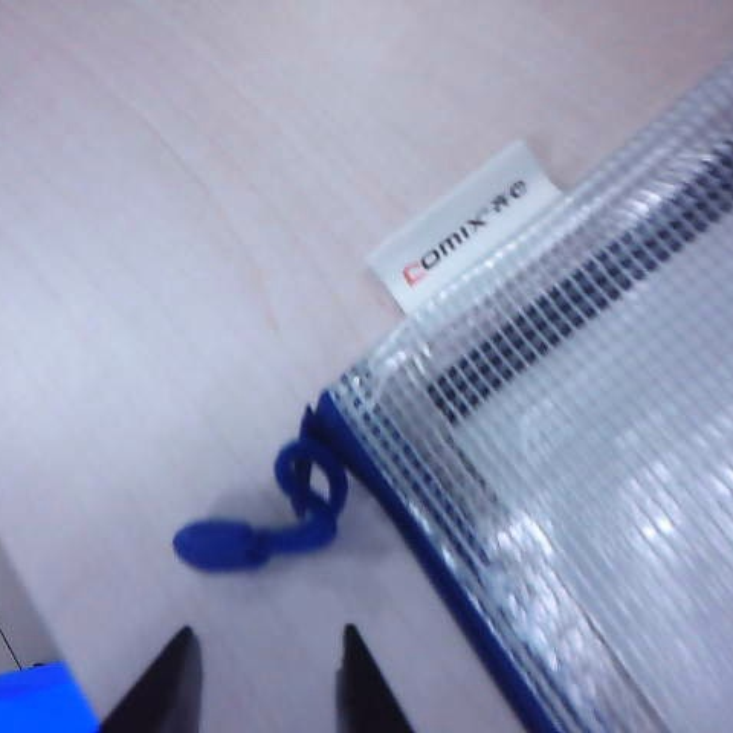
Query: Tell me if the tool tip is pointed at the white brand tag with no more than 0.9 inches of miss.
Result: No
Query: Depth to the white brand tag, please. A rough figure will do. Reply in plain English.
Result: 6 inches, roughly.
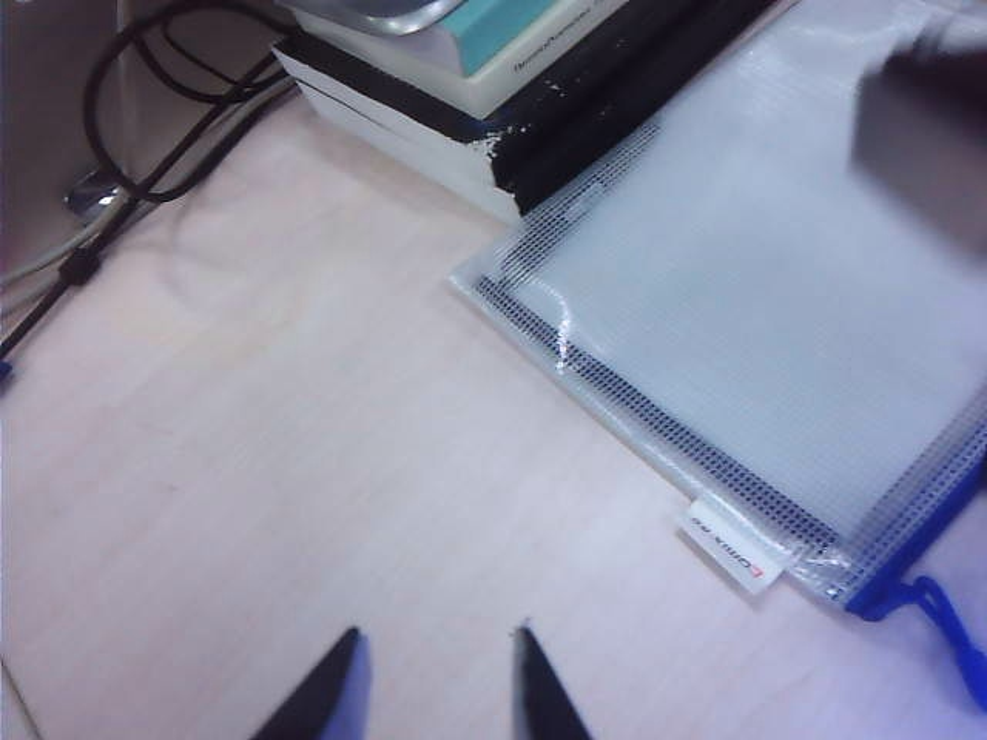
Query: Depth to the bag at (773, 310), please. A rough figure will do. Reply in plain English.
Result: 12 inches, roughly.
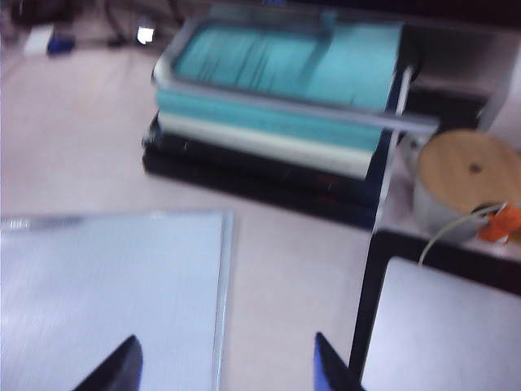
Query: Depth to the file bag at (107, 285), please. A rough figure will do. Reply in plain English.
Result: 16 inches, roughly.
